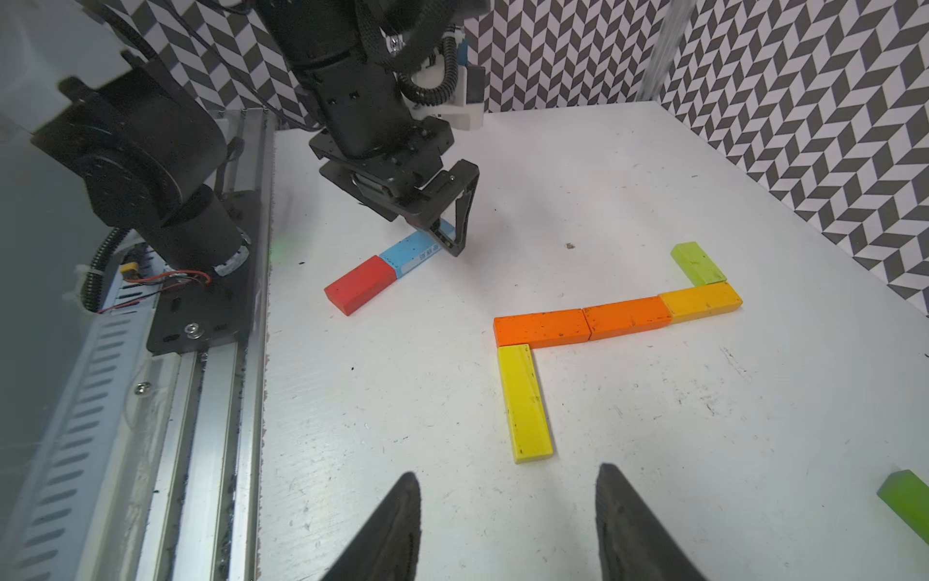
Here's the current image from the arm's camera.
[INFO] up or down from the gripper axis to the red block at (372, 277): Down
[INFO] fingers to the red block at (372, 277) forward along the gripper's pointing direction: 24 centimeters
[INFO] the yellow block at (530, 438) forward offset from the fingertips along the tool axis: 12 centimeters
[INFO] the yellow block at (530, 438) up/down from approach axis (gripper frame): Down: 11 centimeters
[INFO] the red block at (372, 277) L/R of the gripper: Left
